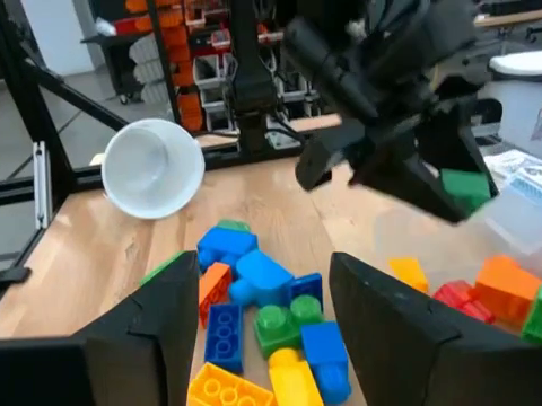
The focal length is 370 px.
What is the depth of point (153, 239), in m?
0.509
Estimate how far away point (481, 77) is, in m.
0.279
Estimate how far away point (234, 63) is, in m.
0.590
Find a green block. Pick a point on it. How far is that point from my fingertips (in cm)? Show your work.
Where the fingertips would meet: pixel (270, 266), depth ≈ 10.9 cm
Green block: pixel (466, 185), depth ≈ 24.8 cm
Ahead = object depth - fingertip depth = 24.8 - 10.9 = 13.9 cm
Right of the fingertips ≈ 14.9 cm
Down from the fingertips ≈ -3.1 cm
Total distance = √(ahead² + right² + down²) = √(13.9² + 14.9² + (-3.1)²) = 20.6 cm
